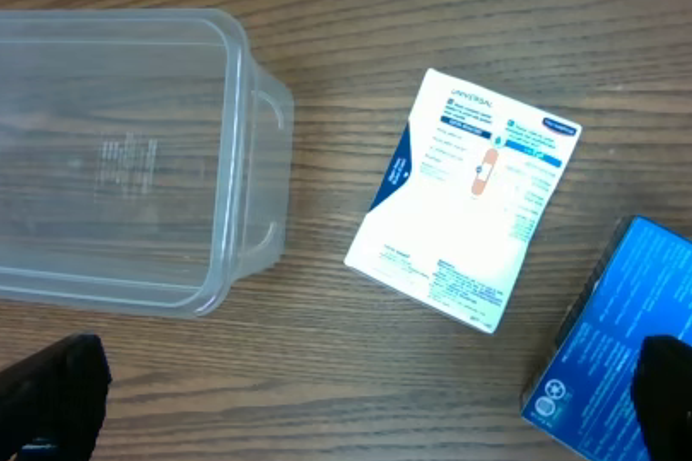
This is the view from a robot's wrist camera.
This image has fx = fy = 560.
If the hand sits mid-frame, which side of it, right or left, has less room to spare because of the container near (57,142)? Left.
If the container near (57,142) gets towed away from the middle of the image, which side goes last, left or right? Right.
